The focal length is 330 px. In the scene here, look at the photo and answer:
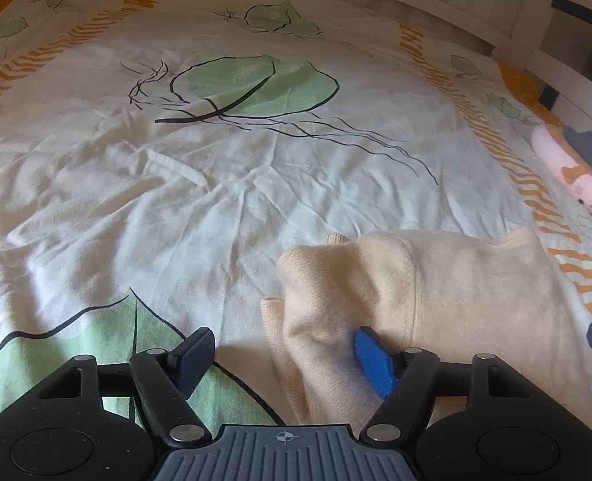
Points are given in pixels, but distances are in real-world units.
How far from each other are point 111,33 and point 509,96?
43.31 inches

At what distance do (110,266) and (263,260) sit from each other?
0.091 meters

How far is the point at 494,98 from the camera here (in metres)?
0.777

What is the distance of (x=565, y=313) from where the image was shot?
0.548ft

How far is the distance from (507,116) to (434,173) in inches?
23.84

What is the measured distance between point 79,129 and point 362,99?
1.194 feet

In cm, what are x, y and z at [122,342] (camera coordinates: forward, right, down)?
(13.3, -8.0, 4.6)

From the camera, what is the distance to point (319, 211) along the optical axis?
0.248 metres

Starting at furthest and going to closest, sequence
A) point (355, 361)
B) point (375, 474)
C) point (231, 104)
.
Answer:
point (231, 104)
point (355, 361)
point (375, 474)

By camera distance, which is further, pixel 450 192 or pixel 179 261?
pixel 450 192

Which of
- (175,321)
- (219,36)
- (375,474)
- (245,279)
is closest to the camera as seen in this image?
(375,474)

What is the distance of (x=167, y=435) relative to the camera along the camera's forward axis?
5.7cm

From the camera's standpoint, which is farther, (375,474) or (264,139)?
(264,139)

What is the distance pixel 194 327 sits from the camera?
0.154 m

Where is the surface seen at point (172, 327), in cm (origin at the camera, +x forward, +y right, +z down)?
(15.1, -6.0, 4.2)

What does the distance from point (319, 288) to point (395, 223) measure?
0.131 meters

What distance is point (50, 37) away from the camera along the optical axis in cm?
45.8

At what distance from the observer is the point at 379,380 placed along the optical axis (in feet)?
0.348

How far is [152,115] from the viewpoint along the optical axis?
0.992 feet

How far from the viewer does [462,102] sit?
0.651 m

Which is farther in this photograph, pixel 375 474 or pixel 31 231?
pixel 31 231

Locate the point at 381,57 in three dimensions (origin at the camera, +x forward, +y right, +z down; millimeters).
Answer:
(723, 216, -460)
